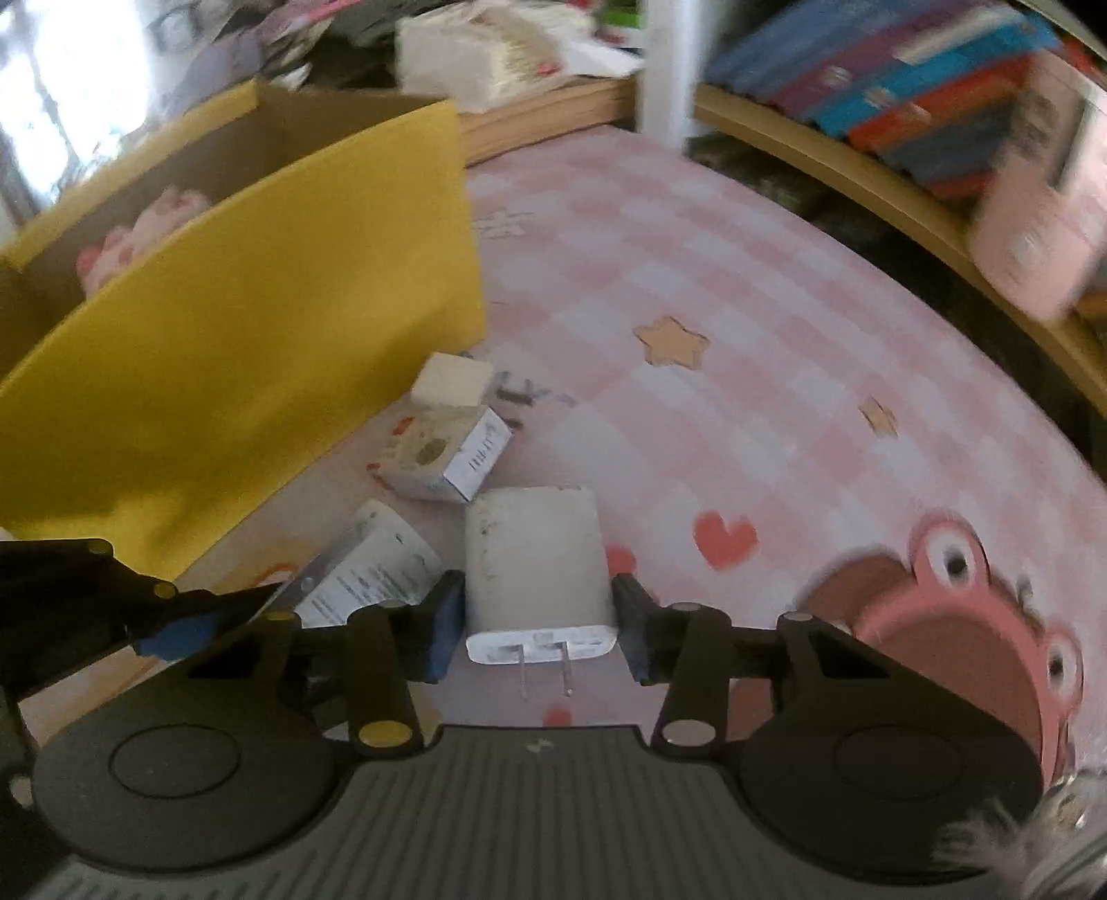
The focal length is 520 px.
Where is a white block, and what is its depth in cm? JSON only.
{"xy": [452, 381], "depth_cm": 19.8}
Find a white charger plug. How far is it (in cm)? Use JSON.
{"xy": [535, 575], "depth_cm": 13.0}
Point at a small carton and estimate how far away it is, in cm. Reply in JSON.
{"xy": [449, 451], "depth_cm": 16.6}
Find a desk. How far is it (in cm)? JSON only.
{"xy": [762, 388], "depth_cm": 22.2}
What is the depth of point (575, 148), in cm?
36.6
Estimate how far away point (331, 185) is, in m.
0.14
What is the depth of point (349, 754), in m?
0.05
